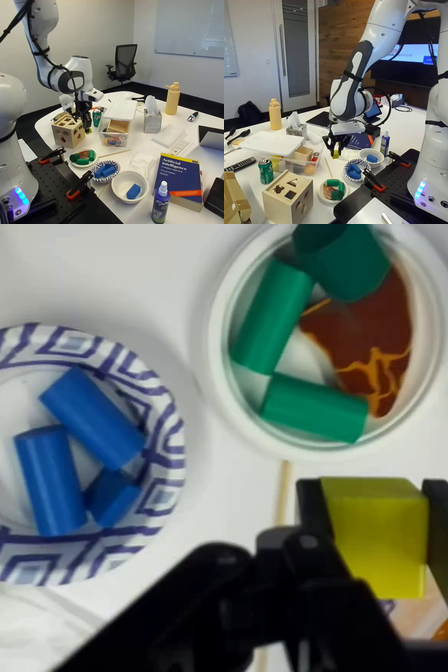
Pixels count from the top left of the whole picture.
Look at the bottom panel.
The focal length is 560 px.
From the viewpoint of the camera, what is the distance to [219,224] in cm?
32.7

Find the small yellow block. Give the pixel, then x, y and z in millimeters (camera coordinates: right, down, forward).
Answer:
(383,553), at (45, 30, 156)

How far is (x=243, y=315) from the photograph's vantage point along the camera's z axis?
337mm

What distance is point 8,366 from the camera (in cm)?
34.4

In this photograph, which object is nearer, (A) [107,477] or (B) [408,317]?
(B) [408,317]

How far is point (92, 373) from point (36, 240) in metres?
0.081

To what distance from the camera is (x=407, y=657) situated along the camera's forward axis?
82mm

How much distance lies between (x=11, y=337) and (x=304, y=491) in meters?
0.223

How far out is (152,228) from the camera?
329mm

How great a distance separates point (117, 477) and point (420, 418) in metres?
0.194

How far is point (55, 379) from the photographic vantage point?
35.5cm

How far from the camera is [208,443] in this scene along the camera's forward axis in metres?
0.373

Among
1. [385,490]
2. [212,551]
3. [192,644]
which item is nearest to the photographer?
[192,644]

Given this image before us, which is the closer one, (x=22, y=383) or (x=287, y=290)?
(x=287, y=290)

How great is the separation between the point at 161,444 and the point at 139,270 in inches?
4.09

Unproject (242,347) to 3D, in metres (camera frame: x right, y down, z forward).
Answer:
(0.011, -0.058, 0.325)

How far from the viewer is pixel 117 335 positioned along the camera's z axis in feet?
1.150

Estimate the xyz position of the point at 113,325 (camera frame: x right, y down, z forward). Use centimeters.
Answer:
(-6.7, -7.5, 34.9)
